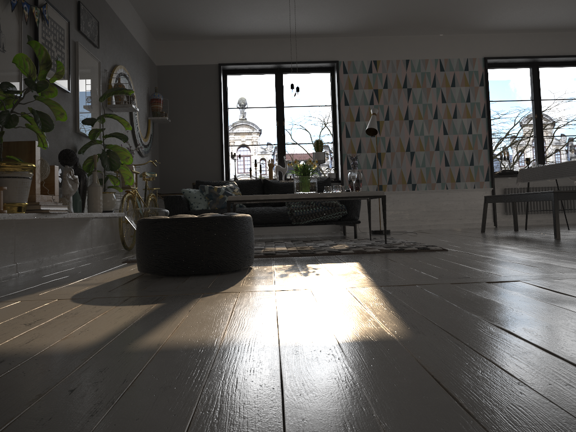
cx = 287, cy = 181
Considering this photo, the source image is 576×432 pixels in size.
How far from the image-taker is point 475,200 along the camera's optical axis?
758cm

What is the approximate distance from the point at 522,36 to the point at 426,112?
1954mm

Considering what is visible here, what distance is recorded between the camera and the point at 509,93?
130 feet

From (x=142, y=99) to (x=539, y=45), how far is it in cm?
607

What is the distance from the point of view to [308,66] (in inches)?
304

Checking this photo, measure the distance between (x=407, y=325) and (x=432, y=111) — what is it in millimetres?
6628

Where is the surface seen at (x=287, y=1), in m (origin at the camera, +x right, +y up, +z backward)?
(0.00, 2.28, -6.31)

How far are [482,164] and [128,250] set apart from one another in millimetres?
5353

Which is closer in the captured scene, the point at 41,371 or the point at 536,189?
the point at 41,371

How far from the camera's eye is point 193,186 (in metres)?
7.09

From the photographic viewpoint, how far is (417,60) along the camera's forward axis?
769 centimetres

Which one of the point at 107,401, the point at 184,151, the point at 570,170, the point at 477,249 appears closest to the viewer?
the point at 107,401

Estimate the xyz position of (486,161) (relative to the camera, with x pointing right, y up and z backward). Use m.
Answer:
(3.04, 0.32, -7.63)

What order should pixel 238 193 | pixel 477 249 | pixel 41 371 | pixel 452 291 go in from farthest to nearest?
pixel 238 193, pixel 477 249, pixel 452 291, pixel 41 371

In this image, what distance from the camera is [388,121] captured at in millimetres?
7613

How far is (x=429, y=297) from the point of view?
1910 mm

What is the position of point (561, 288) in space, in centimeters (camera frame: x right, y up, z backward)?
(110, -43, -200)

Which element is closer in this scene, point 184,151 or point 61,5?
point 61,5

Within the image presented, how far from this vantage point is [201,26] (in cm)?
704

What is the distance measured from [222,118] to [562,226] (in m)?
5.10

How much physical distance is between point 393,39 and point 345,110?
1.35 m

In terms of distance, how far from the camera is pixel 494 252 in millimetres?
3629

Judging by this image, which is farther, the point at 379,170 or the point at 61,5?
the point at 379,170
